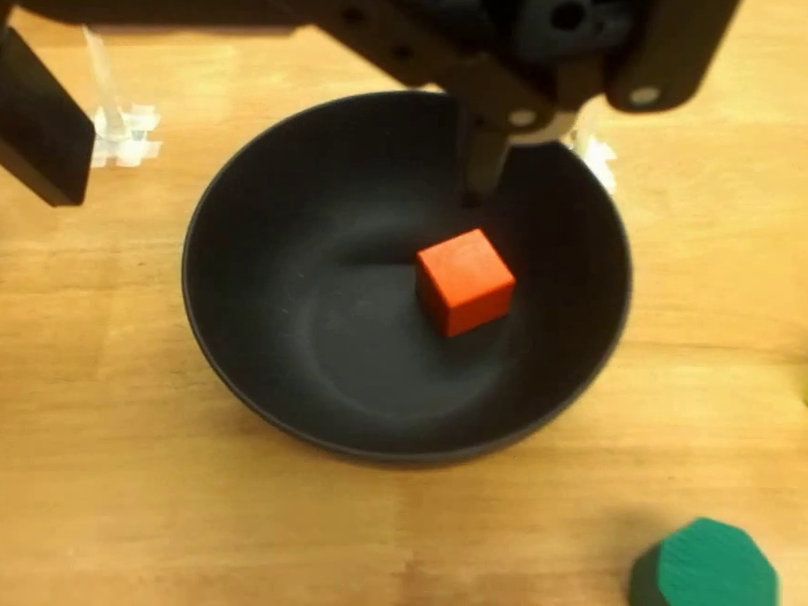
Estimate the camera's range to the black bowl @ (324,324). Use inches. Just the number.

12.2

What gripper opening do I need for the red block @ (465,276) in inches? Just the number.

1.2

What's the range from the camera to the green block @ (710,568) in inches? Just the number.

8.7

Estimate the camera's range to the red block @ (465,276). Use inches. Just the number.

11.1

